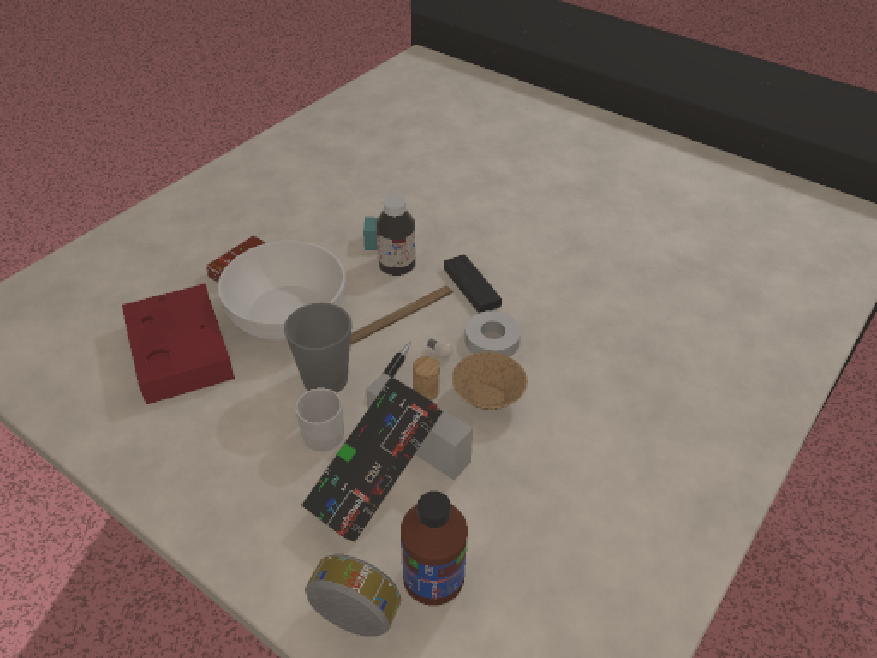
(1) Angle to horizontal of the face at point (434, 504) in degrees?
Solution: 0
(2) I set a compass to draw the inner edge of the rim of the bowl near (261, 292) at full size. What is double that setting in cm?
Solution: 15.4
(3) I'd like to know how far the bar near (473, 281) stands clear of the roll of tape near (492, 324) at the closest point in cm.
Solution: 1.4
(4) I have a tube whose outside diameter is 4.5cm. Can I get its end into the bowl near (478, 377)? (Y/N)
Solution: Y.
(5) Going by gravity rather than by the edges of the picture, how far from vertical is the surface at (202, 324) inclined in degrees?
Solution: 90
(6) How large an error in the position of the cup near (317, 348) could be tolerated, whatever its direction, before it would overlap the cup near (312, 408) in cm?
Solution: 2.6
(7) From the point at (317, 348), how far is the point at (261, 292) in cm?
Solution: 23.2
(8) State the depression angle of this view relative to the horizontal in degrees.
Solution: 45
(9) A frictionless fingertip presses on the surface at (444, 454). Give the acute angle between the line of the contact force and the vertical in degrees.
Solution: 90
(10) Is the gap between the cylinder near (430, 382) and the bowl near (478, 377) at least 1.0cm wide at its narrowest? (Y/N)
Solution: Y.
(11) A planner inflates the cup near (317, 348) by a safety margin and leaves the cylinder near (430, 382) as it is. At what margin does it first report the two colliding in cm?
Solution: 7.6
